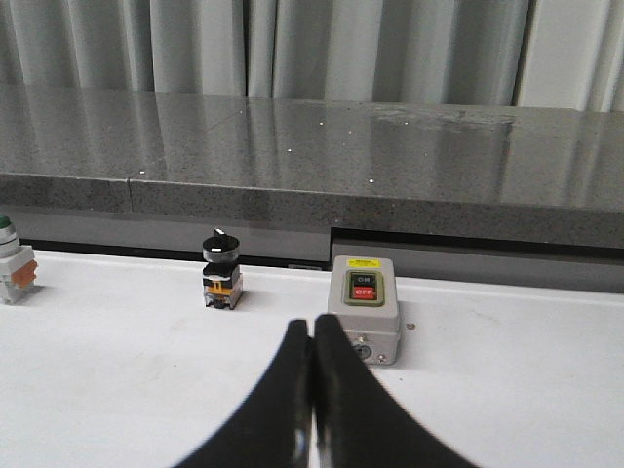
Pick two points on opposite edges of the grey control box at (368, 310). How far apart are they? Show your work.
True size ≈ 5.6 cm
Endpoints: (328, 310), (398, 310)
Apparent size = 398 - 328 = 70 px
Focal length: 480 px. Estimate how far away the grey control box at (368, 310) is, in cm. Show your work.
Distance from the camera = focal length * true size / apparent size = 480 * 5.6 / 70 = 38.4 cm
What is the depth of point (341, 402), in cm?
7.7
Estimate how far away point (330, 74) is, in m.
1.090
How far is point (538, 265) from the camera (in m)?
0.505
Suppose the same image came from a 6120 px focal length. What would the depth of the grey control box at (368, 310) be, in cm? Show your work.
Distance from the camera = focal length * true size / apparent size = 6120 * 5.6 / 70 = 489.6 cm
